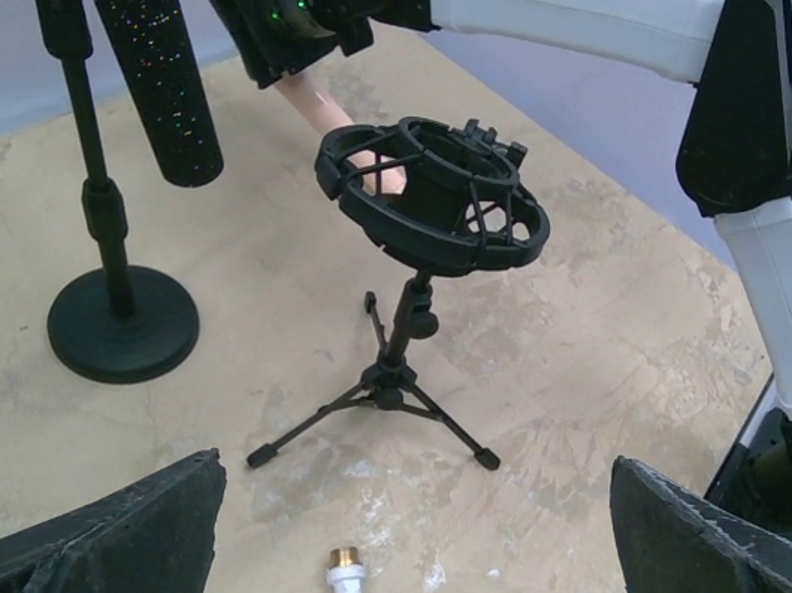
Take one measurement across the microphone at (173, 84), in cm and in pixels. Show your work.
Actual size ~ 3.8 cm
Edge pixels: (131, 99), (199, 75)
Apparent size = sqrt((199 - 131)**2 + (99 - 75)**2) = 72 px
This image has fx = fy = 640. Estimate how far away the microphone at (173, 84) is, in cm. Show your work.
Distance from the camera = focal length * actual size / apparent size = 640 * 3.8 / 72 = 33.8 cm
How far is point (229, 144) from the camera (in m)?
0.667
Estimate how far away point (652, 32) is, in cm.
36.4
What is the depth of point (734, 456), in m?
0.628
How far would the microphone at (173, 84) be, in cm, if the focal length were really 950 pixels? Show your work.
Distance from the camera = focal length * actual size / apparent size = 950 * 3.8 / 72 = 50.1 cm
